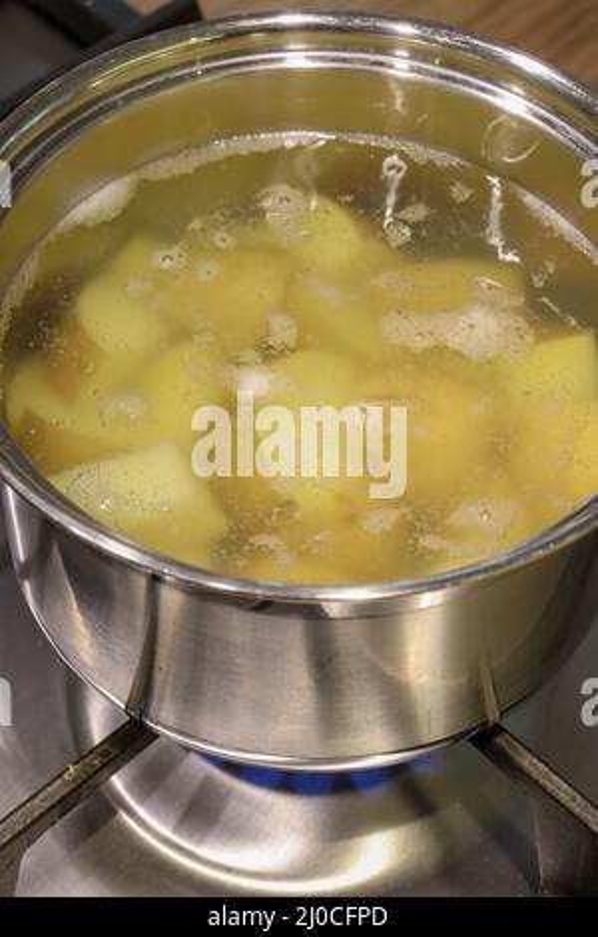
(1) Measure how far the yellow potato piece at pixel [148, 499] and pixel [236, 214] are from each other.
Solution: 12.7 cm
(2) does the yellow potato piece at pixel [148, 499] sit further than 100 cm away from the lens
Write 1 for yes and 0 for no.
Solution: 0
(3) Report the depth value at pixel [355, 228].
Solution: 68.1 cm
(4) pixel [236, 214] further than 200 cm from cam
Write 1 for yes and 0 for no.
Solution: 0
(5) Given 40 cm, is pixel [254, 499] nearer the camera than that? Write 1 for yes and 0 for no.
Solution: 0
